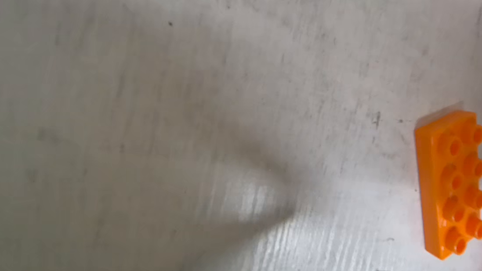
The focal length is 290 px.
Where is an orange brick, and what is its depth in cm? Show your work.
Position in the image: (452, 169)
Endpoints: (447, 114), (459, 254)
Apparent size = √((459 − 447)² + (254 − 114)²) = 141 px
True size ≈ 6.6 cm
Distance = focal length × true size ÷ apparent size = 290 × 6.6 ÷ 141 = 13.6 cm
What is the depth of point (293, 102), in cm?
10.7
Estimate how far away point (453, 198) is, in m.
0.141
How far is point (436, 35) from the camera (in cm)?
13.4
